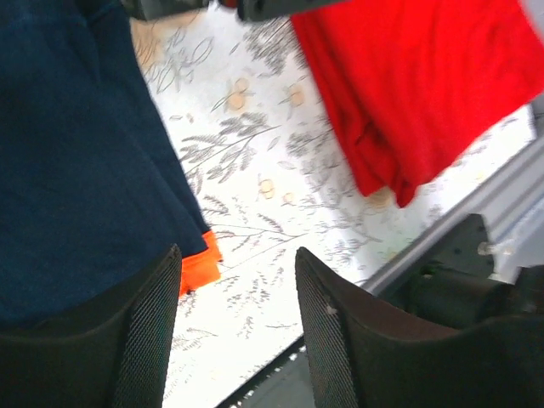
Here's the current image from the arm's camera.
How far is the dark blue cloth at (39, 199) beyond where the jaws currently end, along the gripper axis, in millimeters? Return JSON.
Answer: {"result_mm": 35}
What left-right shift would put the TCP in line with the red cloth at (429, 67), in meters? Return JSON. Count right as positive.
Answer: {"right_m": 0.142}
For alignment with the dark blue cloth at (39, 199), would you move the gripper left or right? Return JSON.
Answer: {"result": "left"}
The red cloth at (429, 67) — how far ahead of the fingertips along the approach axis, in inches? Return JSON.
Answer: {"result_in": 7.0}
